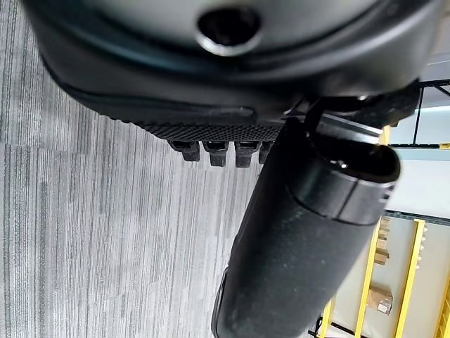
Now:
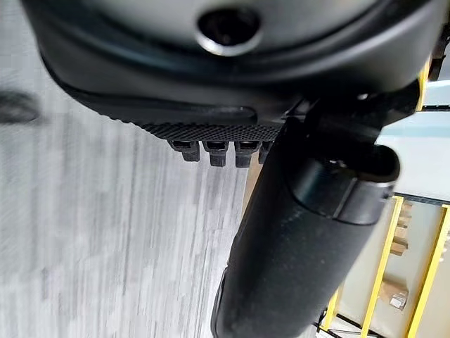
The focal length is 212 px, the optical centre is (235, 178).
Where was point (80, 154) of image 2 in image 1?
[146, 204]
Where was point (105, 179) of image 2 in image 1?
[159, 220]
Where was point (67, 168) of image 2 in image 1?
[139, 215]
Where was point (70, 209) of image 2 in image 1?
[138, 244]
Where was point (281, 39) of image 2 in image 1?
on the gripper
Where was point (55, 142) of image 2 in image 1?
[133, 198]
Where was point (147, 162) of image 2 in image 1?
[184, 203]
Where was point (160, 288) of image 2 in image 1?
[188, 302]
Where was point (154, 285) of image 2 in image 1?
[184, 300]
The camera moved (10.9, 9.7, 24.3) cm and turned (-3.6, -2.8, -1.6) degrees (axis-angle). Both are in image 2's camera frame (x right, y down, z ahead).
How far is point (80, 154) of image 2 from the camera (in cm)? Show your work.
In image 1: (146, 204)
Lens distortion: small
With the camera's turn undone = (146, 204) rotated by (3.6, 2.8, 1.6) degrees = (158, 188)
Parallax in x = 158 - 80 = 78 px
Pixels from centre = 158 - 235 = -77 px
Depth = (focal length × move right - pixels from centre × move ahead) / parallax = (212 × 10.9 - (-77) × 24.3) / 78 = (2310.8 - (-1871.1)) / 78 = 4181.9 / 78 = 53.6 cm
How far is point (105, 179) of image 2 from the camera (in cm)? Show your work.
In image 1: (159, 220)
Lens distortion: small
With the camera's turn undone = (159, 220) rotated by (3.6, 2.8, 1.6) degrees = (170, 204)
Parallax in x = 170 - 105 = 65 px
Pixels from centre = 170 - 235 = -65 px
Depth = (focal length × move right - pixels from centre × move ahead) / parallax = (212 × 10.9 - (-65) × 24.3) / 65 = (2310.8 - (-1579.5)) / 65 = 3890.3 / 65 = 59.9 cm
